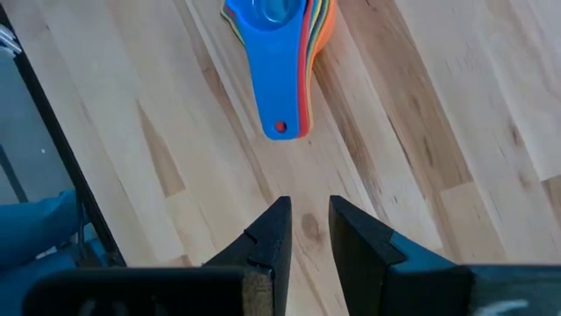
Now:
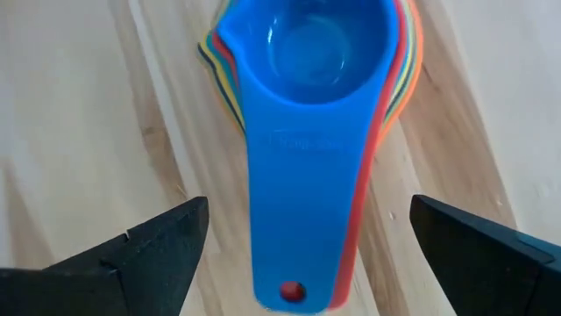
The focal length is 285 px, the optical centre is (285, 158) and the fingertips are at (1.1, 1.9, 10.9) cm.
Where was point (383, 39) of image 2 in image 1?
out of view
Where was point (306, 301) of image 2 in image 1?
[287, 130]
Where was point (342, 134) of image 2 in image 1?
[287, 42]
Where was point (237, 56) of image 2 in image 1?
[237, 14]
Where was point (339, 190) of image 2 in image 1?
[290, 69]
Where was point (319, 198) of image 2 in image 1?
[282, 75]
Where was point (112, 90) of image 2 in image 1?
[182, 49]
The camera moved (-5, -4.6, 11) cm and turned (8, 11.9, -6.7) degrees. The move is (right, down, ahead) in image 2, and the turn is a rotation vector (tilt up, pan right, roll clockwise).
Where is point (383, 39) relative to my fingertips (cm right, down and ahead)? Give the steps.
Same point in image 1: out of view, so can't triangulate
Depth by eye ≈ 9.2 cm
Right of the camera = (x − centre x) × depth / focal length = (383 − 285) × 9.2 / 285 = 3.2 cm
Down from the camera = (y − centre y) × depth / focal length = (39 − 158) × 9.2 / 285 = -3.8 cm
From the fingertips = (right, down, depth) − fingertips = (3.2, -3.8, 9.2) − (1.1, 1.9, 10.9) = (2.1, -5.7, -1.7) cm
Would closing now pinch that exact spot? no
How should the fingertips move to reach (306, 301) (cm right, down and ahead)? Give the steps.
Same point in image 1: (287, 130)
Lens distortion: small
With the camera's turn undone = (287, 130) rotated by (-8, -11.9, 6.7) degrees = (228, 167)
Parallax in y = 167 − 301 = -134 px
Pixels from centre = 167 − 158 = 9 px
Depth = (focal length × move down − pixels from centre × move ahead) / parallax = (285 × (-4.6) − 9 × 11) / (-134) = (-1311 − 99) / (-134) = -1410 / (-134) = 10.5 cm
Right of the camera = (x − centre x) × depth / focal length = (306 − 285) × 10.5 / 285 = 0.8 cm
Down from the camera = (y − centre y) × depth / focal length = (301 − 158) × 10.5 / 285 = 5.3 cm
From the fingertips = (right, down, depth) − fingertips = (0.8, 5.3, 10.5) − (1.1, 1.9, 10.9) = (-0.3, 3.4, -0.4) cm
Would closing now pinch that exact spot? no
